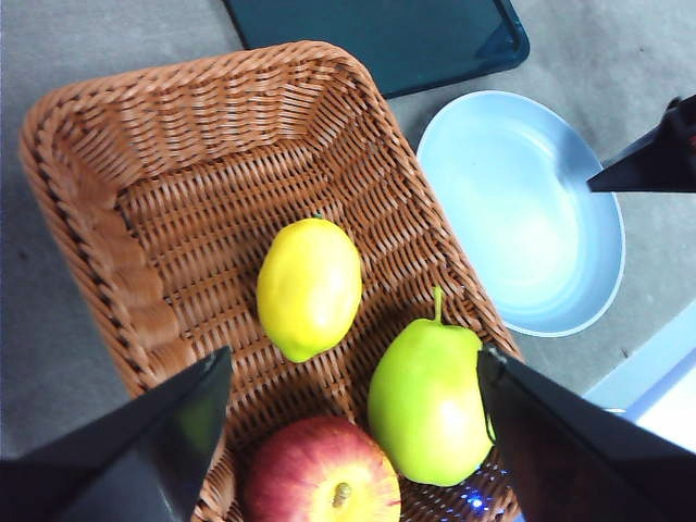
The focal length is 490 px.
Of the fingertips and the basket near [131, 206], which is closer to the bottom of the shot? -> the fingertips
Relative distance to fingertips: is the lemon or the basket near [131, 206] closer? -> the lemon
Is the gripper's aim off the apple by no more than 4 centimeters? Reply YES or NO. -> NO
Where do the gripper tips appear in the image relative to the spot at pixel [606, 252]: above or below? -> below
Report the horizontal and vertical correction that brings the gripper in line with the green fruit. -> right: 3.5 centimeters, down: 7.9 centimeters
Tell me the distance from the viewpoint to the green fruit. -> approx. 24.7 centimeters
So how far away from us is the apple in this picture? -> approx. 22.4 centimeters
